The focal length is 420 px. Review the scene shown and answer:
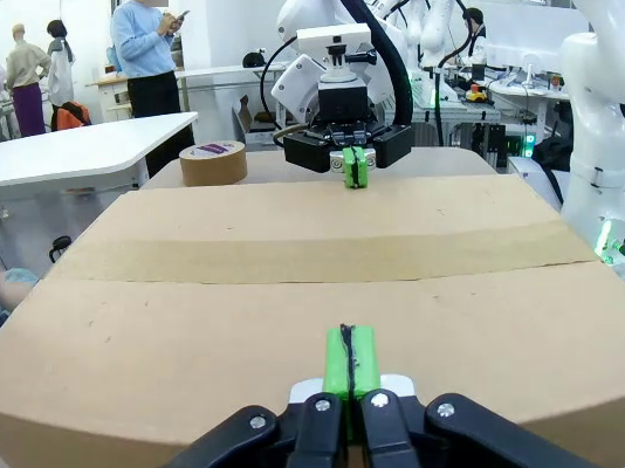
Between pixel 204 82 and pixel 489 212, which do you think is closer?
pixel 489 212

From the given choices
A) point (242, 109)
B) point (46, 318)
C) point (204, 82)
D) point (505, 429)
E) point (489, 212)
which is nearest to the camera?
point (505, 429)

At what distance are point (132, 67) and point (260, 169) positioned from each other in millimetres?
2050

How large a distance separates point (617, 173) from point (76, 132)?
1521 mm

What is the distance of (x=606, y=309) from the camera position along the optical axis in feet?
0.58

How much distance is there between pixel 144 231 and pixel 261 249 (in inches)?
3.70

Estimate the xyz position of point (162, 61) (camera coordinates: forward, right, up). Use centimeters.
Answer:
(235.0, -92.8, 105.8)

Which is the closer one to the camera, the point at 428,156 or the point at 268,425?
the point at 268,425

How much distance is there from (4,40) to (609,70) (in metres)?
6.32

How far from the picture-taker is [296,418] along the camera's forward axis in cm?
10.9

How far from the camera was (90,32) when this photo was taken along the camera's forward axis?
4224 mm

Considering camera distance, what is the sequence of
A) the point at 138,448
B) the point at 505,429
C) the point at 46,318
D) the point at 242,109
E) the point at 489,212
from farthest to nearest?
1. the point at 242,109
2. the point at 489,212
3. the point at 46,318
4. the point at 138,448
5. the point at 505,429

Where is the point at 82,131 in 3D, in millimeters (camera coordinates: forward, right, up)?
(1277, -788, 348)

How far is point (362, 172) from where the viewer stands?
334mm

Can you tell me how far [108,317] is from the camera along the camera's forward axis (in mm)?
198

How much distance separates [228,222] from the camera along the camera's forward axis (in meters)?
0.29

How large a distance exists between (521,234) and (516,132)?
234.2cm

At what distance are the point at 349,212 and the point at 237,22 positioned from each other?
4.52m

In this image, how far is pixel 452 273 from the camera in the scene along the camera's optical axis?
0.22 m

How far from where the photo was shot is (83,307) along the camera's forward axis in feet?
0.67

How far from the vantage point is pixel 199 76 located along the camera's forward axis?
3.34 metres

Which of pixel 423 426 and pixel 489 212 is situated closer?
pixel 423 426

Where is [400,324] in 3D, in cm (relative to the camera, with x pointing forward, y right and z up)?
(18.5, 4.0, -4.1)
